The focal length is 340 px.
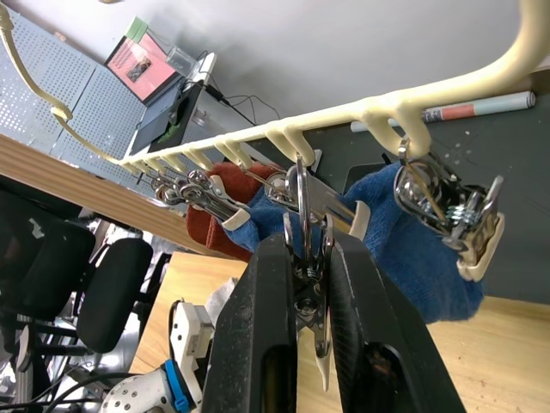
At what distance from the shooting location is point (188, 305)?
32.1 centimetres

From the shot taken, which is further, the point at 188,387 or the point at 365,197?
the point at 188,387

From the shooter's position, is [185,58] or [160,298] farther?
[185,58]

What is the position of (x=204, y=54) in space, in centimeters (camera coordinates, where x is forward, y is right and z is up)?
(120.6, -25.9, 54.2)

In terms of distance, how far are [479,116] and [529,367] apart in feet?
3.329

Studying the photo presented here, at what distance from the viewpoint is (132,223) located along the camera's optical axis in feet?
1.745

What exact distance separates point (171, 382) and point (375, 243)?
0.837 ft

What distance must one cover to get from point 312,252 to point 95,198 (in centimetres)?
48.6

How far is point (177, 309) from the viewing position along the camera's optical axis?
1.062 feet

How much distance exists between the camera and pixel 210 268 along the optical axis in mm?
571

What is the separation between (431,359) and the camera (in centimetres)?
6.0

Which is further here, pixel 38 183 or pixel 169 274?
pixel 169 274

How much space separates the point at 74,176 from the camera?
0.473 meters

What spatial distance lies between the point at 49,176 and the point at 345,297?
1.656 ft

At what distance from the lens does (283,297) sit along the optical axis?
0.068m

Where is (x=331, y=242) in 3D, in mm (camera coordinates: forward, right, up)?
(88, 15, -10)

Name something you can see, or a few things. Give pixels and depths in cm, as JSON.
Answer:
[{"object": "silver clip", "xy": [309, 249], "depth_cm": 9.0}]

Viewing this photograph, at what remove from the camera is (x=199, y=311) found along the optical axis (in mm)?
321
